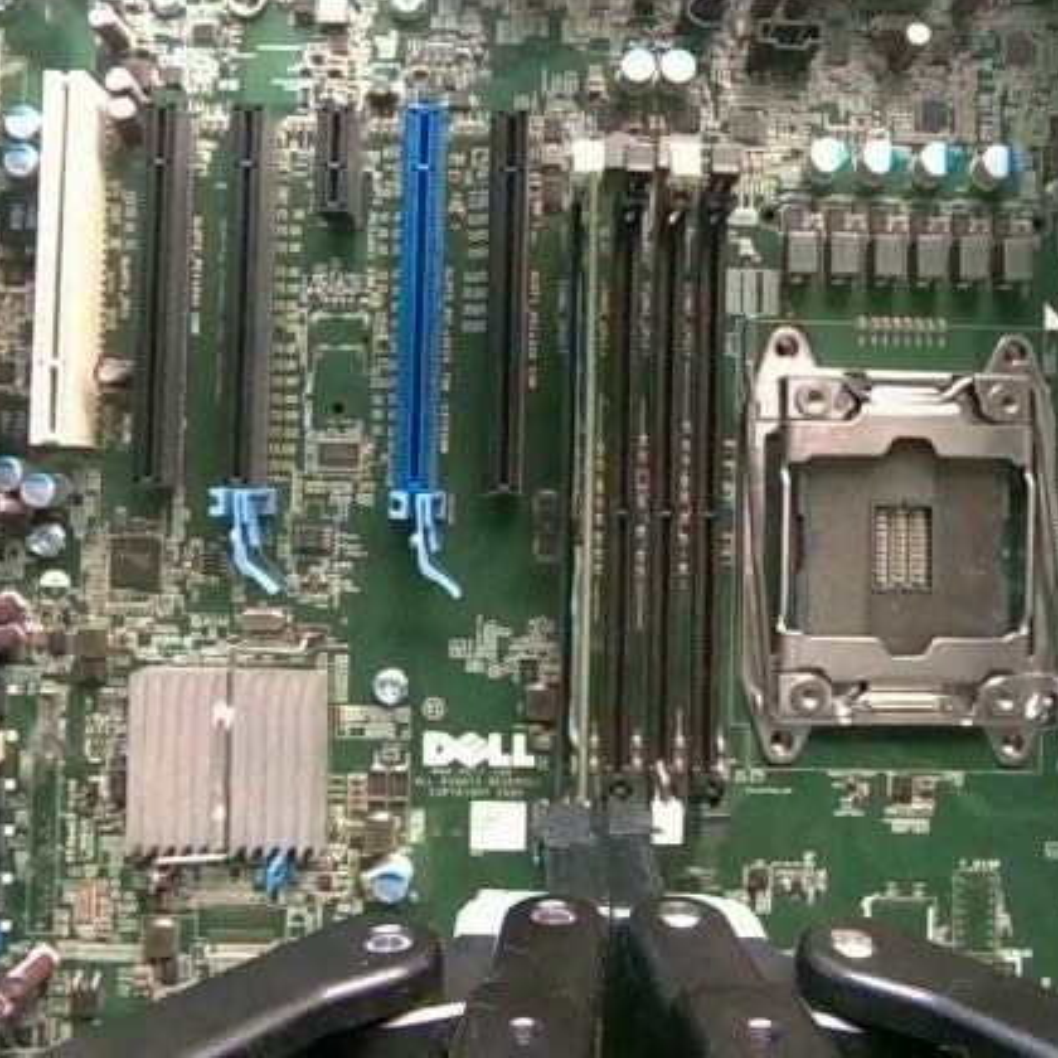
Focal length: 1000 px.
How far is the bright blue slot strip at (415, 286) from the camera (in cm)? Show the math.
Actual size ~ 10.9 cm
Endpoints: (410, 107), (425, 575)
Size in pixels = sqrt((425 - 410)**2 + (575 - 107)**2) = 468 px
Distance = focal length * actual size / size in pixels = 1000 * 10.9 / 468 = 23.3 cm
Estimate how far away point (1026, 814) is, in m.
0.238
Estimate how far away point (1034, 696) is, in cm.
23.5
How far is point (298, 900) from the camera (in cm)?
23.5
